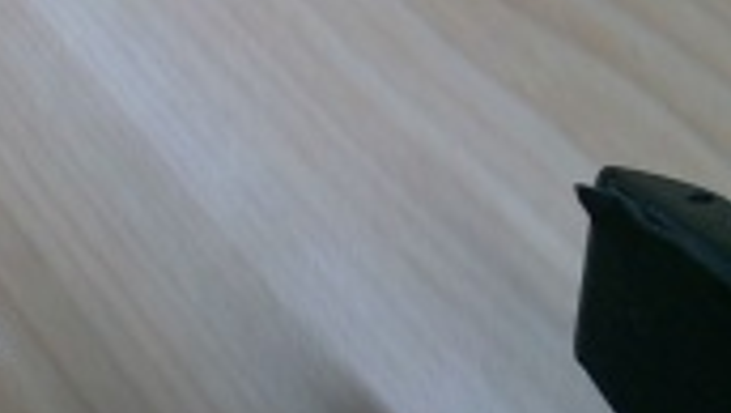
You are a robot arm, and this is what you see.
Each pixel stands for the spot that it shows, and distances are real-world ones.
Operator: What's the distance between pixel 146,61 and pixel 27,270? Roughly is fine. Tell me briefly.
Robot: Somewhere around 39 mm.
Operator: Depth reading at pixel 146,61? Roughly is fine. Answer in a sentence.
Robot: It's 141 mm away.
Operator: Give me the depth of pixel 240,151. Roughly is fine. Tell me briefly.
Robot: Roughly 140 mm.
Operator: For pixel 257,74 and pixel 27,270, whose distance to the camera is larger? Answer in a sentence.
Robot: Pixel 257,74 is further.
Operator: Guess how far pixel 427,6 is from the lens. Roughly is fine. Tell me briefly.
Robot: About 163 mm from the camera.
